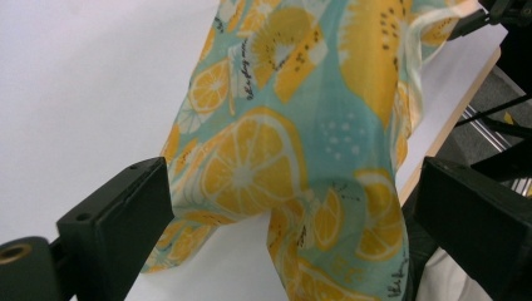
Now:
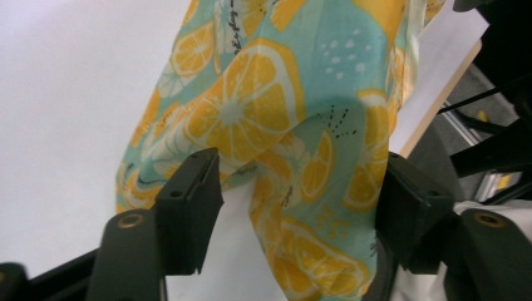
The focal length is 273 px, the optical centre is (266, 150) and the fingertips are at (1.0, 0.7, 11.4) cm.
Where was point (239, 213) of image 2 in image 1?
[256, 240]
